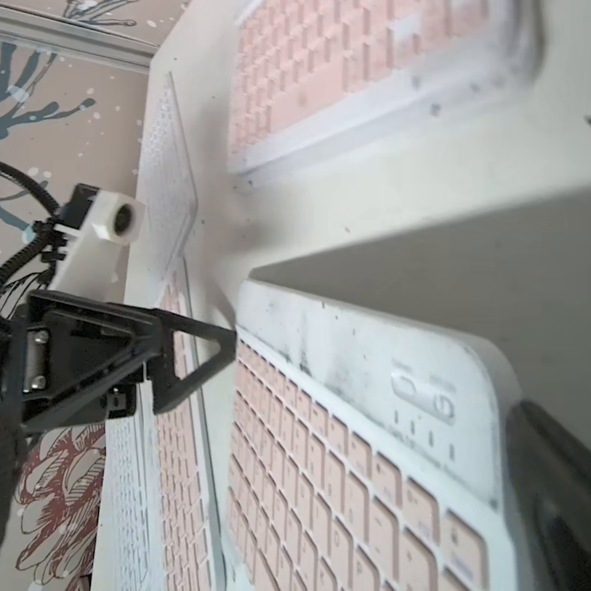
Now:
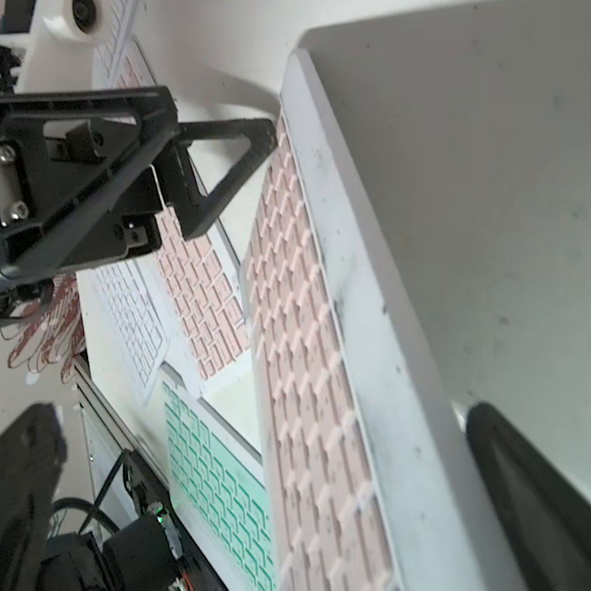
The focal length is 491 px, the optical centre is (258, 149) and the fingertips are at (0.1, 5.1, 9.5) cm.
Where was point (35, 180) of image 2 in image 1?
[54, 360]
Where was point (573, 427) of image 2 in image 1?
out of view
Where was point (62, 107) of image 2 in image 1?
[87, 313]
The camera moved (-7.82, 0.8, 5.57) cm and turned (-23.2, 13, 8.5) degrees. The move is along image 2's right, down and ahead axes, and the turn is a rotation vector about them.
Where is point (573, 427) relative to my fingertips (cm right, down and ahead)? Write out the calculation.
Same point in image 1: out of view, so can't triangulate
Depth by eye ~ 17.1 cm
Right of the camera ~ 11.0 cm
Down from the camera ~ 9.0 cm
From the fingertips = (right, down, depth) - fingertips = (11.0, 9.0, 17.1) - (0.1, 5.1, 9.5) = (10.9, 3.9, 7.6) cm
Between the fingers? no
